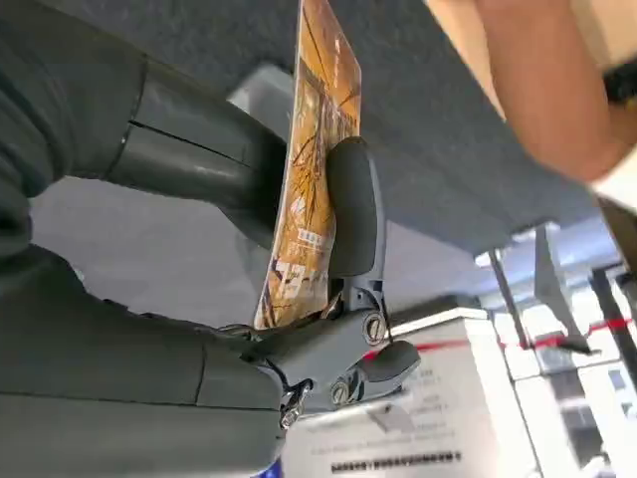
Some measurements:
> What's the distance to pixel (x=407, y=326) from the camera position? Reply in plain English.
It's about 5.44 m away.
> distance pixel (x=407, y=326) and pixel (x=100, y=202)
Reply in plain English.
~4.27 m
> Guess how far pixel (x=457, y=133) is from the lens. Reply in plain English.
Estimated at 1.94 m.
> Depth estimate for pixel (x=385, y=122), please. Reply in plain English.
Close to 1.76 m.
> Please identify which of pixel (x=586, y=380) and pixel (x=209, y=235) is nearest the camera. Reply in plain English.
Looks like pixel (x=209, y=235).
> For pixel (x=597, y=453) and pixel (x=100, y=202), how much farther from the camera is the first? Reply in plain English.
Depth difference is 2.90 m.
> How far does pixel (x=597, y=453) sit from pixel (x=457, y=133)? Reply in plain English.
I'd say 4.94 m.
